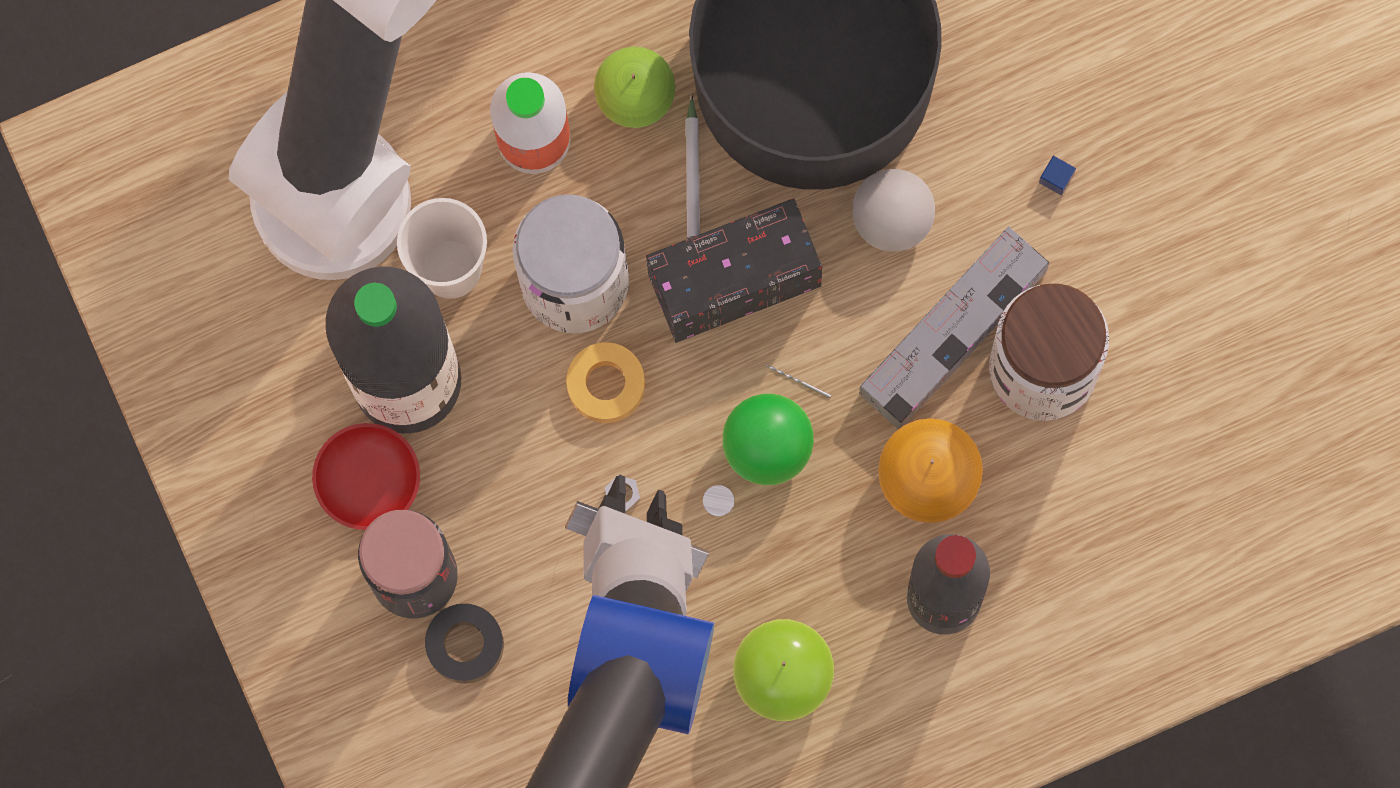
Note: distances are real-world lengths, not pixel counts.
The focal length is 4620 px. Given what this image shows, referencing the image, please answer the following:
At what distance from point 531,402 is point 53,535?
0.99 m

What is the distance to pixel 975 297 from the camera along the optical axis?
12.113ft

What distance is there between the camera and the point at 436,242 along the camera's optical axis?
3.73 meters

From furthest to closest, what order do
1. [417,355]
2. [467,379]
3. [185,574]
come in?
[185,574]
[467,379]
[417,355]

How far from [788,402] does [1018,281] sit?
0.693 ft

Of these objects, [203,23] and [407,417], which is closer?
[407,417]

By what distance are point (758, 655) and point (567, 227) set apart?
1.200 ft

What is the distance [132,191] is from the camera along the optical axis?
3.75 m

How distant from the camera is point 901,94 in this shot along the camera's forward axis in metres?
3.76

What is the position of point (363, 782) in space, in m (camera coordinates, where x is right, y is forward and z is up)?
(-0.267, 3.665, -0.308)

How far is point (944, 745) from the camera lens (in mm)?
3664

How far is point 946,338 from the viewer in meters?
3.69

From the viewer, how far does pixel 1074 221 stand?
12.268 feet

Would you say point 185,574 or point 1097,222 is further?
point 185,574

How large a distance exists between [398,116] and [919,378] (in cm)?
47.9

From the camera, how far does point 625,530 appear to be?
3.42m

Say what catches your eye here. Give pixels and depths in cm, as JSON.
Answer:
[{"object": "cube", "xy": [1057, 175], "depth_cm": 372.4}, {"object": "pen", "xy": [692, 171], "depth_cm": 374.0}]

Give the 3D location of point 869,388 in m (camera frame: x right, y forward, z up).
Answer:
(0.135, 3.680, 0.004)
